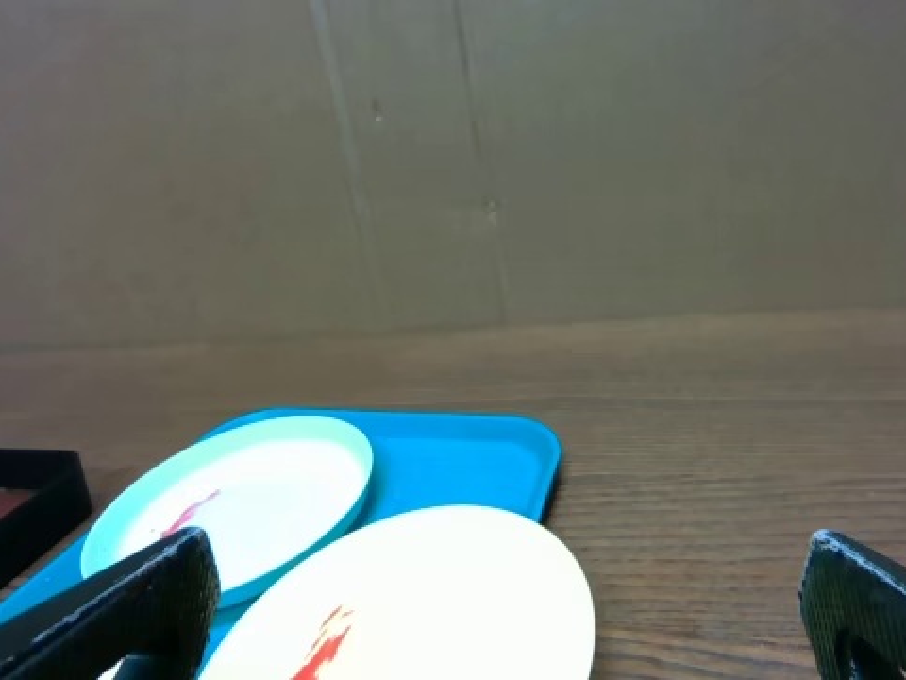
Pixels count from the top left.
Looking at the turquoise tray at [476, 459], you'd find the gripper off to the right in this shot.
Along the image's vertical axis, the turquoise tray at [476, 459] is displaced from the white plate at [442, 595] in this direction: up.
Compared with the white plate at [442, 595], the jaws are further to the right in the image.
